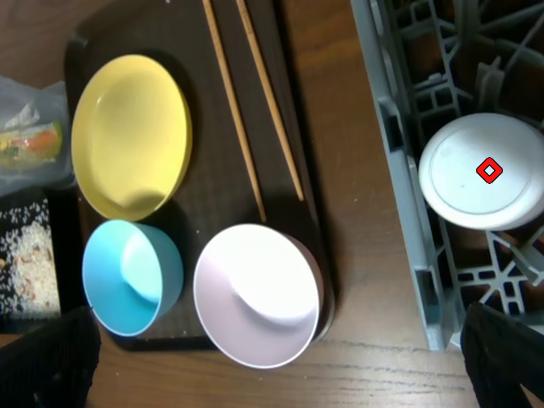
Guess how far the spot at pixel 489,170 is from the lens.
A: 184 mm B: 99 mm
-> A
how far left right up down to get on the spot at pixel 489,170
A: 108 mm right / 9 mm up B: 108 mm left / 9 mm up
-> A
